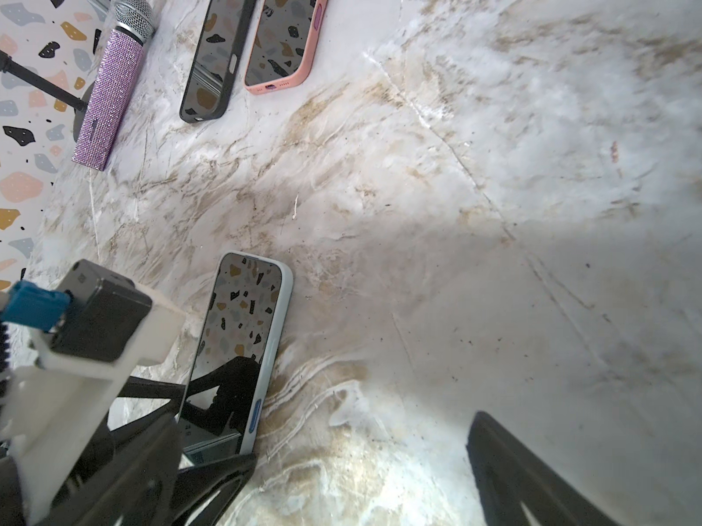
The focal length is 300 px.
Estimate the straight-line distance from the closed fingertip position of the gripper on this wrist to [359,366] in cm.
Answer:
8.1

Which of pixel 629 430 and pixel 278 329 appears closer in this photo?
pixel 629 430

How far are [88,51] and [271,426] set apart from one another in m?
0.844

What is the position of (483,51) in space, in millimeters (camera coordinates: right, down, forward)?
(76, -115, 178)

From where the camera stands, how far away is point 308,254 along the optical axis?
0.207m

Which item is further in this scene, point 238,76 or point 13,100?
point 13,100

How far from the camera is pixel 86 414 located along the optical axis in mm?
119

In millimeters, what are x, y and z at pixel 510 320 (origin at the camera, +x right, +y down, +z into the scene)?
(74, 25, 146)

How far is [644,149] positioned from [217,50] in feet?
1.155

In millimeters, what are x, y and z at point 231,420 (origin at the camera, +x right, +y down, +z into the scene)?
(-82, 101, 197)

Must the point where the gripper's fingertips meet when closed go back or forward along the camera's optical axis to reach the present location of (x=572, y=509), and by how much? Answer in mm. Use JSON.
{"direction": "back", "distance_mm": 30}

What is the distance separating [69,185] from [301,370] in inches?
22.64

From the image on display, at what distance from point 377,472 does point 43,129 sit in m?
0.830

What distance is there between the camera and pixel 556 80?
15.8 centimetres

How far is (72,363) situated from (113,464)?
0.228 ft

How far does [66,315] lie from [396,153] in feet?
0.608

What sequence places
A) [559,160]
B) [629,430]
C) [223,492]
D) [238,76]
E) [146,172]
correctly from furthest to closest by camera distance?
[146,172], [238,76], [223,492], [559,160], [629,430]

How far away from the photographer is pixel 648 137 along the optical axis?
137 mm

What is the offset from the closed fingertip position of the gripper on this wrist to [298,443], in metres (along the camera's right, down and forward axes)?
(-0.024, 0.055, 0.088)

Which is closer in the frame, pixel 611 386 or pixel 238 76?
pixel 611 386

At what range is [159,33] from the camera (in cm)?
40.9

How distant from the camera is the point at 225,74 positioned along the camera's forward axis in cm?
28.5

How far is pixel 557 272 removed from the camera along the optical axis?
0.465 feet

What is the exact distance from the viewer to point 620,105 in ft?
0.472

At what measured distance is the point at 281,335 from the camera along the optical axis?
205 mm

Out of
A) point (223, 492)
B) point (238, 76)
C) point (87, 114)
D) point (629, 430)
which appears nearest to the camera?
point (629, 430)

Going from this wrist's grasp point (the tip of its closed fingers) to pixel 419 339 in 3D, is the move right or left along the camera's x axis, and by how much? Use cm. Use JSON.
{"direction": "right", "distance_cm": 4.5}
